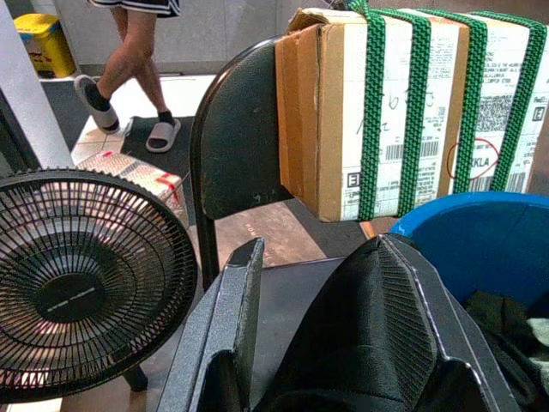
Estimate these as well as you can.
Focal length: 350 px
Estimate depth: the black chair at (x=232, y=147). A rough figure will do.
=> 0.37m.
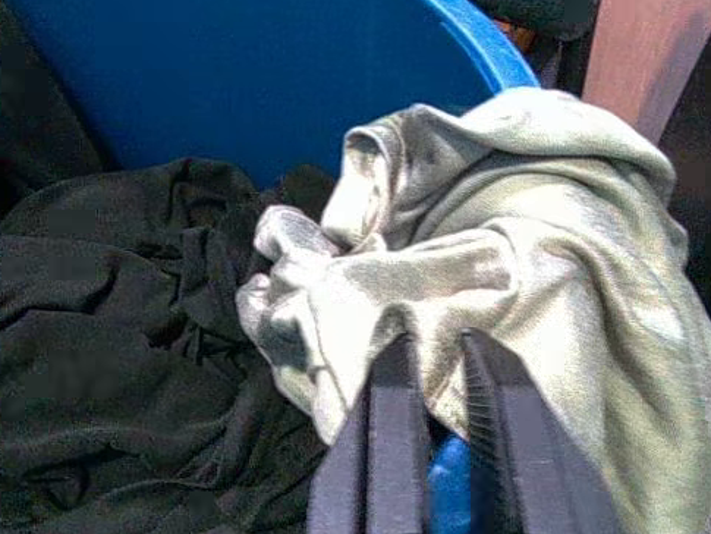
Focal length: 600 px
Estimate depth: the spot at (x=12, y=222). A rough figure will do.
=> 0.26m.
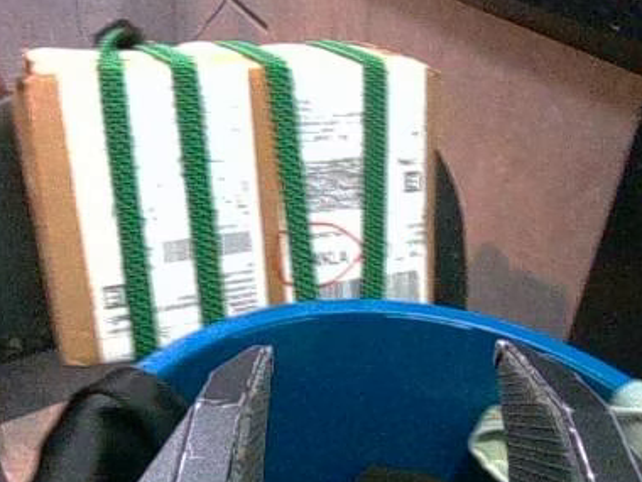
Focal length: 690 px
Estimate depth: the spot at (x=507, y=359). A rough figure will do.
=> 0.10m.
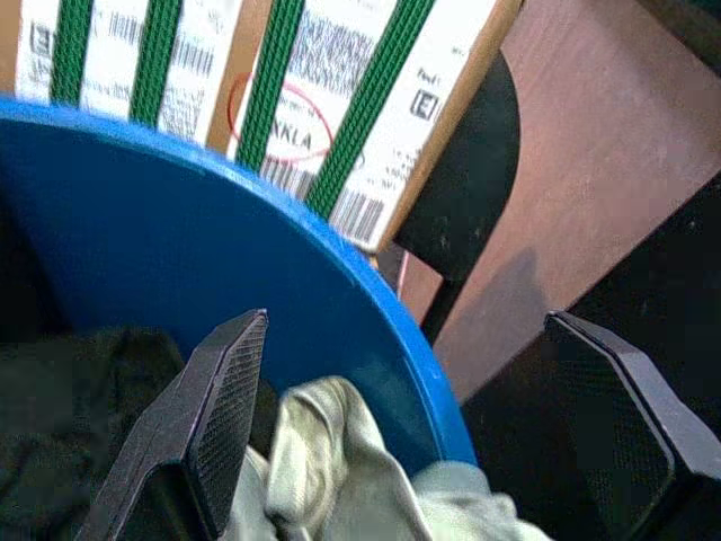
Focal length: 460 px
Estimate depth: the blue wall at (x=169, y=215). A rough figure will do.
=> 0.22m.
